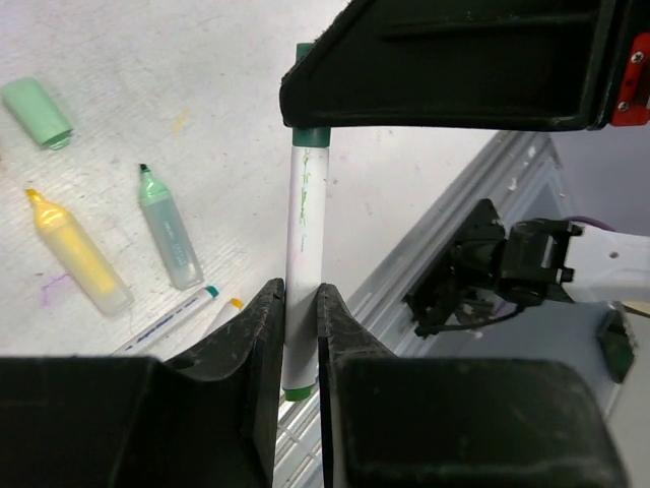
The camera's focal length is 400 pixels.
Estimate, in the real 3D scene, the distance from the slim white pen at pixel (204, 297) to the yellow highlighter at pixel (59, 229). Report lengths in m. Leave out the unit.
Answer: 0.115
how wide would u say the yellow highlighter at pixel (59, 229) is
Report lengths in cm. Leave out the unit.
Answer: 2.5
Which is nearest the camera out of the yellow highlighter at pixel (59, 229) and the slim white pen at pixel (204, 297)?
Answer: yellow highlighter
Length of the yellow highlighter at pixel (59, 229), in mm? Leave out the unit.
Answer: 103
